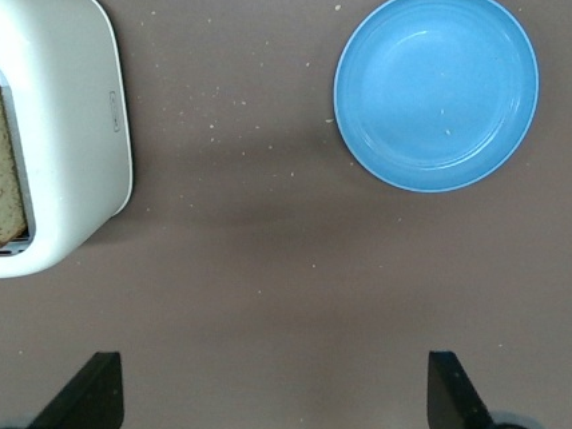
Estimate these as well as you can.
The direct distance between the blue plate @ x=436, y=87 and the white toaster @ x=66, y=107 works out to 0.336m.
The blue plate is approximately 0.200m in width.
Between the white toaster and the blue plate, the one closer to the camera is the white toaster.
